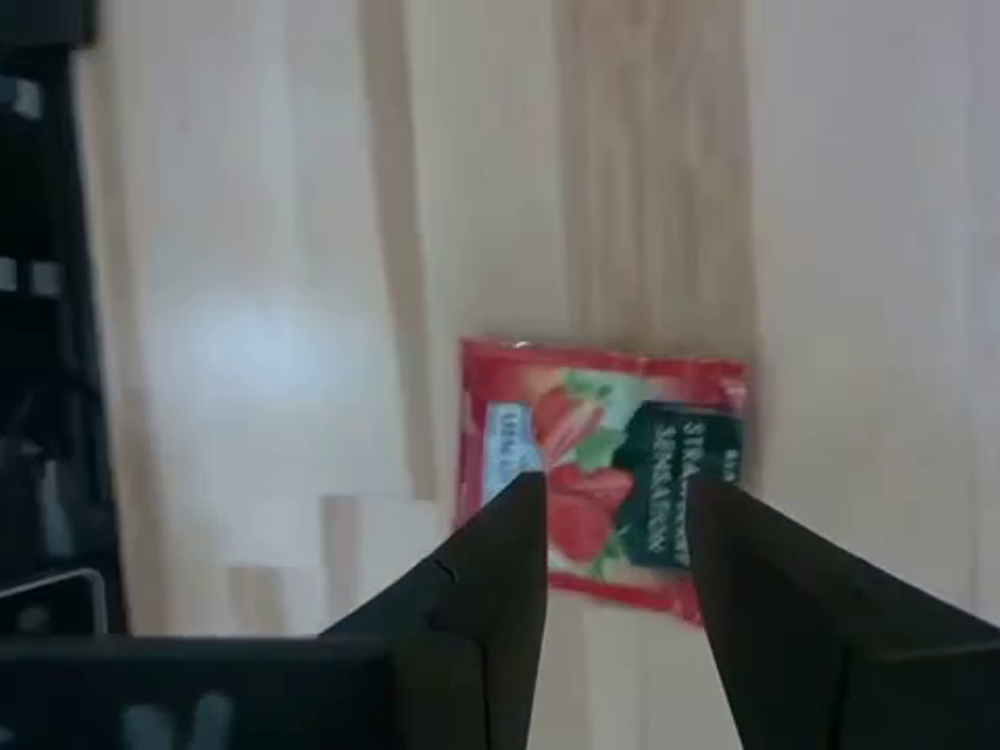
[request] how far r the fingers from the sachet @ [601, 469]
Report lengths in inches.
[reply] 2.2
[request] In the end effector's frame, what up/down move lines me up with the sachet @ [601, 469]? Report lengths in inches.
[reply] 0.9 down
